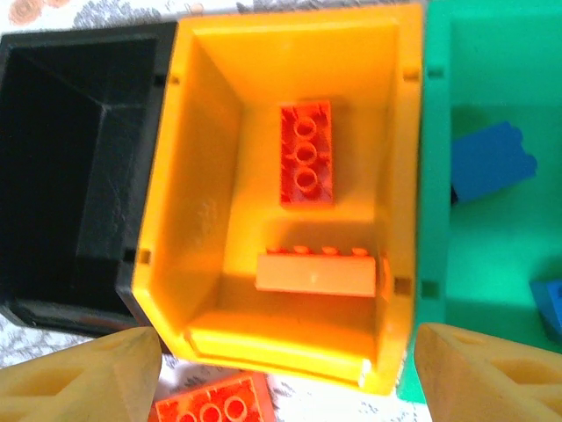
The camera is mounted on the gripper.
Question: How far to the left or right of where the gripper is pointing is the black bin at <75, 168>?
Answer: 15.5cm left.

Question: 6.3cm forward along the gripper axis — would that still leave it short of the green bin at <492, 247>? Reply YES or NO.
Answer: YES.

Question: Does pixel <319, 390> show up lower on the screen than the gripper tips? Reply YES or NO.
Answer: YES.

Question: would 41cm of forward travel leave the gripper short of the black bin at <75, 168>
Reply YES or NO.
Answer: NO.

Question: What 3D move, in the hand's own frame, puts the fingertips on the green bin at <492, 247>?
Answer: 11.8cm right / 2.9cm down / 9.6cm forward.

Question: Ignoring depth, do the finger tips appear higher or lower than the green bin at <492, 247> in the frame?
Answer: Lower.

